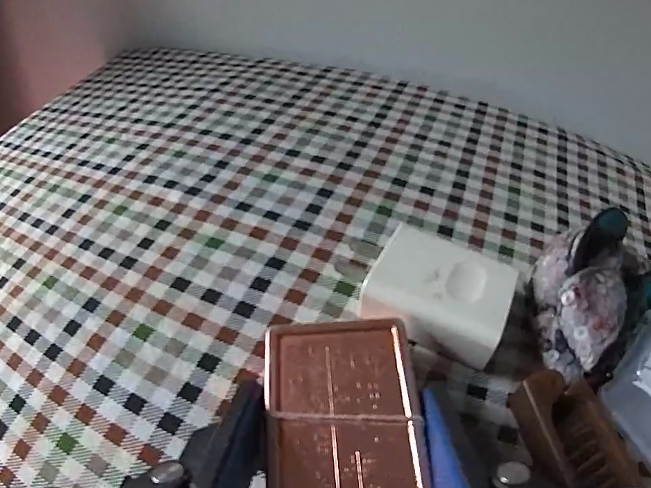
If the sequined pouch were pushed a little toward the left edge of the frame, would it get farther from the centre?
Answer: no
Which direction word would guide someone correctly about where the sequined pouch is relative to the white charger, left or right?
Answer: right
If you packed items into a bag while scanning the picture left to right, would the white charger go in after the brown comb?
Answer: no
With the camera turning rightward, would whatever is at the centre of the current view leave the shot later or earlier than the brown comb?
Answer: earlier
